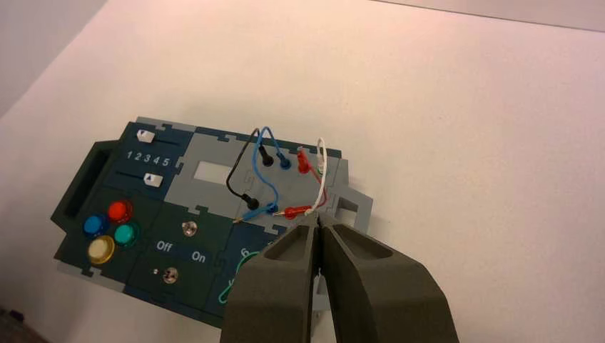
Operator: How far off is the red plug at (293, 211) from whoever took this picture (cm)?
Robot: The red plug at (293, 211) appears at a camera distance of 32 cm.
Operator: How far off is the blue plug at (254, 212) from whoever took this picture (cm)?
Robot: The blue plug at (254, 212) appears at a camera distance of 33 cm.
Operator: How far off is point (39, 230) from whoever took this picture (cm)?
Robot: Point (39, 230) appears at a camera distance of 48 cm.
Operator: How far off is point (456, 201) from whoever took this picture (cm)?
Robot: Point (456, 201) appears at a camera distance of 39 cm.
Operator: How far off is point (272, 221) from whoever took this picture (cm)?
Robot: Point (272, 221) appears at a camera distance of 33 cm.
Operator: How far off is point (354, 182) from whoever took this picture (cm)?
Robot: Point (354, 182) appears at a camera distance of 43 cm.
